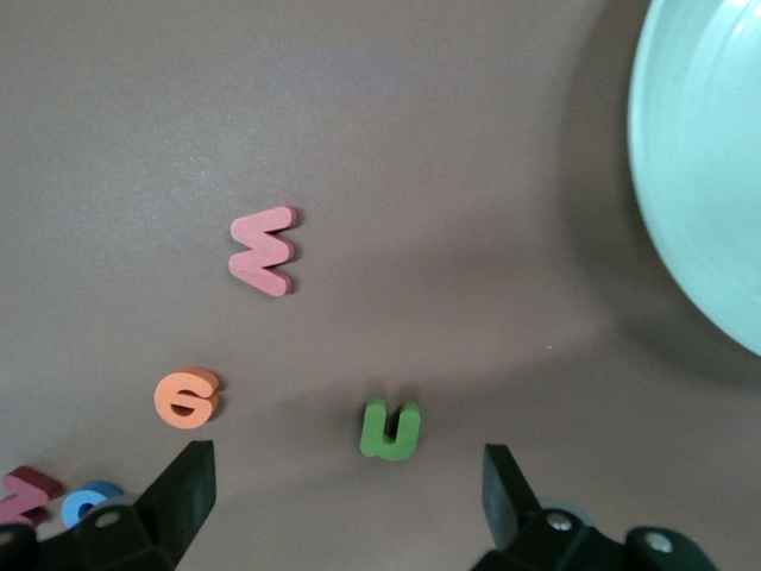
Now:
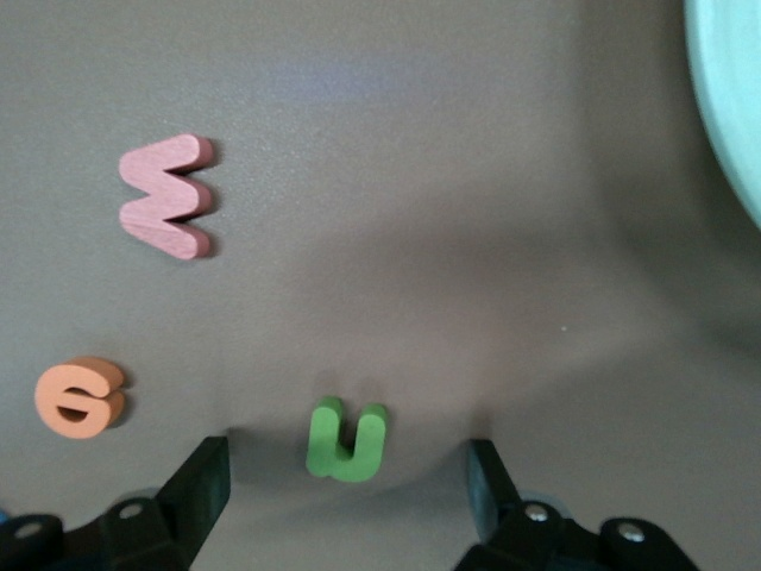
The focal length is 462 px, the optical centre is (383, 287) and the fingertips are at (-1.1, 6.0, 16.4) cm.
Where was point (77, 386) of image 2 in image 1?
[188, 388]
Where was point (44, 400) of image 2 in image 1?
[161, 399]
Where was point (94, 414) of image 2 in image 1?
[199, 410]
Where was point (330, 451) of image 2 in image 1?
[379, 437]
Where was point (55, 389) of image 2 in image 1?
[170, 391]
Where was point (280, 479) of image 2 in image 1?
[339, 456]
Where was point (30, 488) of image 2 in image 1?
[142, 467]
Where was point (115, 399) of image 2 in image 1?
[214, 398]
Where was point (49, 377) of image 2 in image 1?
[166, 382]
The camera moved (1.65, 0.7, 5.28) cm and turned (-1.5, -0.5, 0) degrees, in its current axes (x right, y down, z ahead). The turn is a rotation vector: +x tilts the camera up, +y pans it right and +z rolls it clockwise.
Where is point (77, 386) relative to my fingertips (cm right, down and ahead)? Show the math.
Same point in image 1: (188, 388)
Lens distortion: small
Corrected for the turn = (188, 388) rotated by (1.5, 0.5, 0) degrees = (194, 375)
Shift in x = 194 - 77 = 117 px
Pixels from centre = 194 - 383 = -189 px
Depth = (focal length × move right - pixels from centre × move ahead) / shift = (462 × 1.65 - (-189) × 5.28) / 117 = (762.3 - (-997.92)) / 117 = 1760.22 / 117 = 15.0 cm
Right of the camera ≈ -10.1 cm
Down from the camera ≈ 3.2 cm
From the fingertips = (right, down, depth) - fingertips = (-10.1, 3.2, 15.0) - (-1.1, 6.0, 16.4) = (-9.0, -2.8, -1.4) cm
Between the fingers? no
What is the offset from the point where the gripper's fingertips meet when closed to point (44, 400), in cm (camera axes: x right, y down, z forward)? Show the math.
Same point in image 1: (161, 399)
Lens distortion: small
Corrected for the turn = (161, 399) rotated by (1.5, 0.5, 0) degrees = (167, 386)
Shift in x = 167 - 44 = 123 px
Pixels from centre = 167 - 383 = -216 px
Depth = (focal length × move right - pixels from centre × move ahead) / shift = (462 × 1.65 - (-216) × 5.28) / 123 = (762.3 - (-1140.48)) / 123 = 1902.78 / 123 = 15.5 cm
Right of the camera ≈ -11.6 cm
Down from the camera ≈ 3.8 cm
From the fingertips = (right, down, depth) - fingertips = (-11.6, 3.8, 15.5) - (-1.1, 6.0, 16.4) = (-10.5, -2.2, -0.9) cm
Between the fingers? no
